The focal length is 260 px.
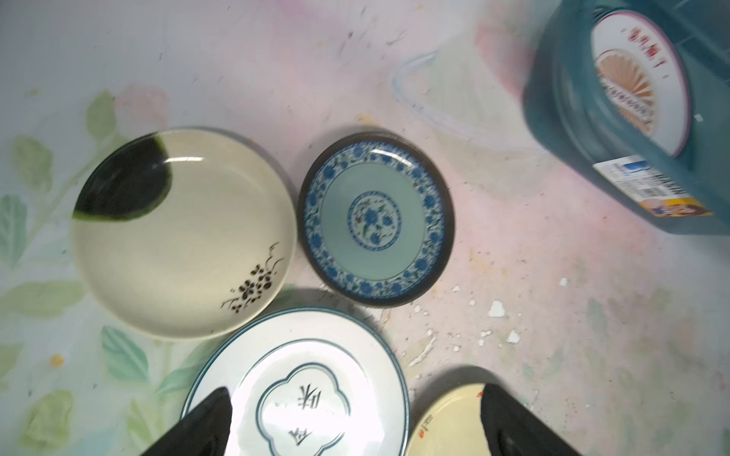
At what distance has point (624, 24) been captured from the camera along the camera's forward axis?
293 millimetres

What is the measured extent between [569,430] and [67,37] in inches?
23.34

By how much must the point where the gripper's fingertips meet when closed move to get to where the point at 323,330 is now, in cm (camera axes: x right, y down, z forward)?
(-3.0, 2.1, 13.1)

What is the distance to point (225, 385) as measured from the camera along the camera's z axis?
205mm

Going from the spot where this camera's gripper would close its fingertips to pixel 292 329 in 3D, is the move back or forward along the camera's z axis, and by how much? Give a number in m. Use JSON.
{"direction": "forward", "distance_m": 0.124}

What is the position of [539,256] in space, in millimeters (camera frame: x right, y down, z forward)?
(213, 13, 298)

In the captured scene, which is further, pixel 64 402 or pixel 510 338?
pixel 510 338

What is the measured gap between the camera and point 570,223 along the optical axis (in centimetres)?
31.3

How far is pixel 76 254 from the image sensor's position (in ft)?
0.583

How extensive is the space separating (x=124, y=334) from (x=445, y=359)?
0.278 metres

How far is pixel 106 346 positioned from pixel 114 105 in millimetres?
176

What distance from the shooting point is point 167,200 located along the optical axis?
204 millimetres

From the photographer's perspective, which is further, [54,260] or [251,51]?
[251,51]

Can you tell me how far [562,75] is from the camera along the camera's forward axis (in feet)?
0.779

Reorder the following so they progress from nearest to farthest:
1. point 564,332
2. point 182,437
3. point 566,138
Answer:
point 182,437 < point 566,138 < point 564,332

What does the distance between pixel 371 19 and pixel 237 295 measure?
28.9 cm

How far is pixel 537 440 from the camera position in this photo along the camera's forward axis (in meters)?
0.066

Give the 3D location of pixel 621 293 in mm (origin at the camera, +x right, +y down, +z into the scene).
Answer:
(339, 58, 326)

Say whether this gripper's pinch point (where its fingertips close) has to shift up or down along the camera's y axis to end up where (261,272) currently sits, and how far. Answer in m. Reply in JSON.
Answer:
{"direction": "up", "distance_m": 0.028}

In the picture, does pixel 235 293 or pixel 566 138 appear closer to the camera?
pixel 235 293

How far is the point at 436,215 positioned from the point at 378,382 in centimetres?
16.1

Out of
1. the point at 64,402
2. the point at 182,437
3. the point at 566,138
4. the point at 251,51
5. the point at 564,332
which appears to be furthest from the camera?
the point at 564,332

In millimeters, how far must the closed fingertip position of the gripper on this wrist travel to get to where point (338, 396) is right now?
157

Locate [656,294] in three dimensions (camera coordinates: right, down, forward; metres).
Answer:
(0.402, 0.062, 0.342)

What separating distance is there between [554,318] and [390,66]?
32.3cm

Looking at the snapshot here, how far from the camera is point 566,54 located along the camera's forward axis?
22.9cm

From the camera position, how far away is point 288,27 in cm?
24.3
